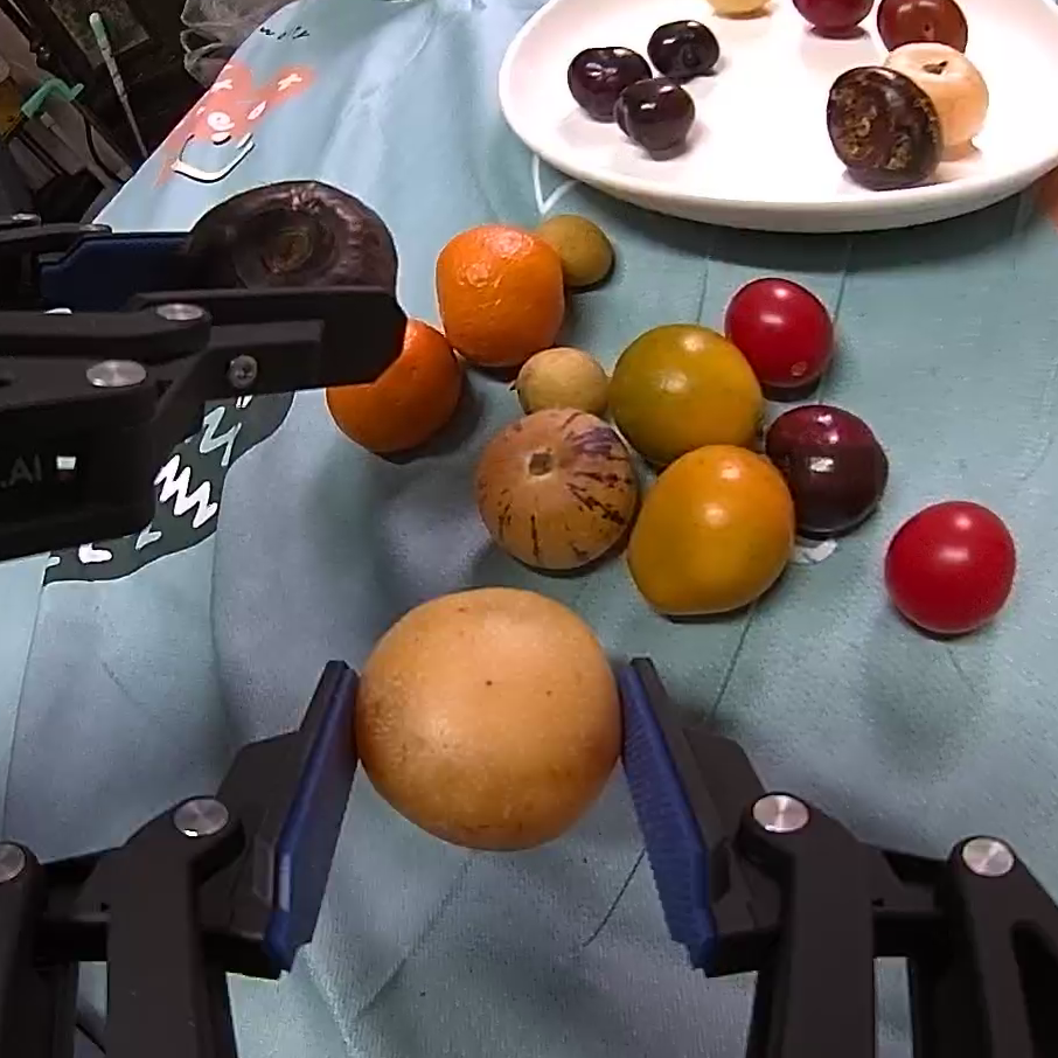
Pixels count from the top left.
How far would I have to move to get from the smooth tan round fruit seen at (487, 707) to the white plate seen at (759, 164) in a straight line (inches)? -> 8.6
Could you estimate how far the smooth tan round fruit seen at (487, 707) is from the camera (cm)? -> 10.4
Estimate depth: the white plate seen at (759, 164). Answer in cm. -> 22.8
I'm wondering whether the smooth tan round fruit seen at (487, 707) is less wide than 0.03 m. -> Nope
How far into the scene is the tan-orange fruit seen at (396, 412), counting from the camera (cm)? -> 21.8
